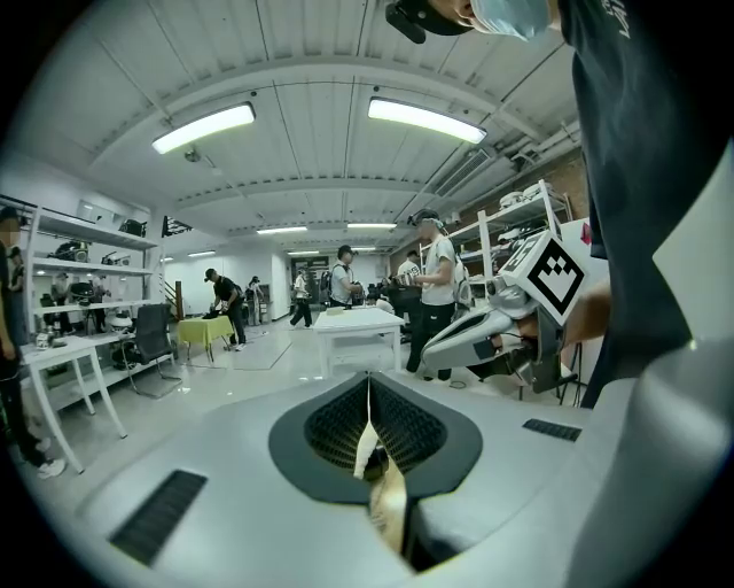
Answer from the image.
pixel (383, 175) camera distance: 2.79 m
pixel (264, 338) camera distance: 3.56 m
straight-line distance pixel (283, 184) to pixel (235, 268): 4.05 m
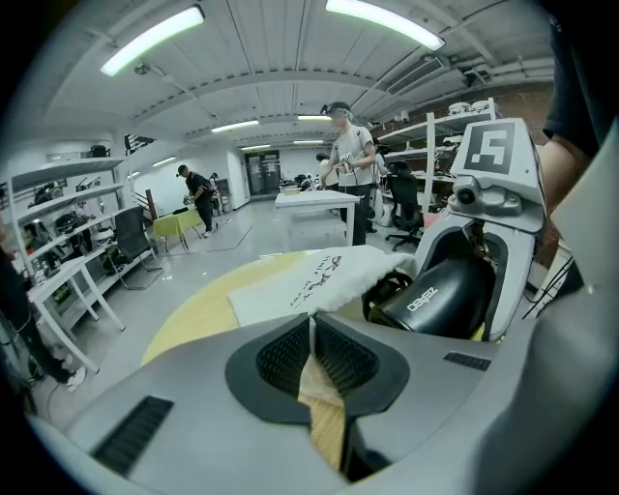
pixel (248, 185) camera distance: 5.76 m
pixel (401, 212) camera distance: 1.71 m
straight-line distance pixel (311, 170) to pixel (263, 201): 2.42 m
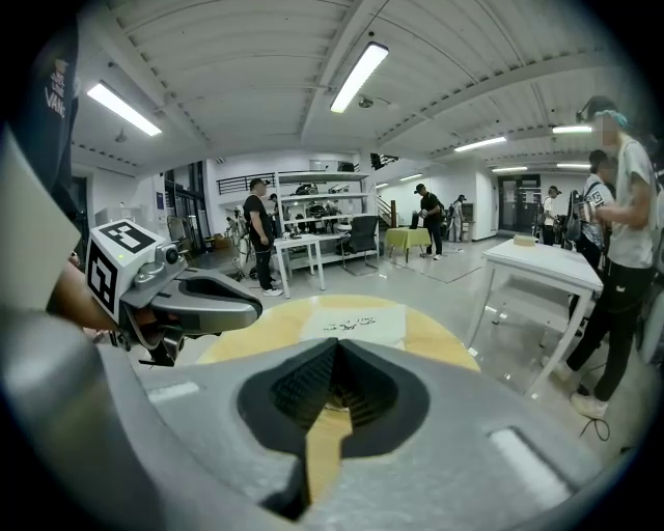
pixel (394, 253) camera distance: 3.84 m
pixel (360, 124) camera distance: 2.70 m
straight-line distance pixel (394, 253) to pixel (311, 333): 3.88 m
